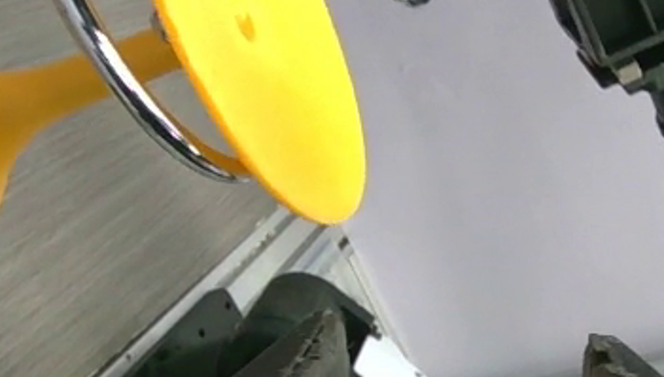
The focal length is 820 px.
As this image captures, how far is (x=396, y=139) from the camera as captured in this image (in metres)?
0.785

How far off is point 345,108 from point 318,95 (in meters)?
0.014

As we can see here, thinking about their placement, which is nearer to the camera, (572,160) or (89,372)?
(89,372)

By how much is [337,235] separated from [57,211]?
13.26 inches

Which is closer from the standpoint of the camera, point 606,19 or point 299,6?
point 299,6

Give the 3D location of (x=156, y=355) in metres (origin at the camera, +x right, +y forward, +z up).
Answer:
(-0.115, 0.572, -0.113)

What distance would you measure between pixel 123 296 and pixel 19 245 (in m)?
0.082

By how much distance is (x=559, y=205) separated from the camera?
750 millimetres

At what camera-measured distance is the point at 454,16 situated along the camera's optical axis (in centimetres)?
71.8

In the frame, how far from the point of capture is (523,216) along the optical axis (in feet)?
2.519

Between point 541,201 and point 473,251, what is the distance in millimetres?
89

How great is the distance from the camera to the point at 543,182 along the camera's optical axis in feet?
2.453

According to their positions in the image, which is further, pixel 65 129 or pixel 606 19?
pixel 65 129

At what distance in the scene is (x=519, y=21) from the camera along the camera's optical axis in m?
0.699

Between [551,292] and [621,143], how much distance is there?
0.562 ft

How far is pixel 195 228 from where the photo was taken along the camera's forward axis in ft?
2.187

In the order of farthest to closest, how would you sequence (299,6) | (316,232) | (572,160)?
1. (316,232)
2. (572,160)
3. (299,6)

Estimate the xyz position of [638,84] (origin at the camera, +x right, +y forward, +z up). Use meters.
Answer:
(0.124, 0.319, 0.043)

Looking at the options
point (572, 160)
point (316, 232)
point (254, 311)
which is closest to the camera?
point (254, 311)

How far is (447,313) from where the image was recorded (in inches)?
33.12

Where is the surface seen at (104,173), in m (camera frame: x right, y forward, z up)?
(-0.152, 0.603, 0.009)

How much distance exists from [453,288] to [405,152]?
151 mm

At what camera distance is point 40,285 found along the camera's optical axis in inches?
20.74
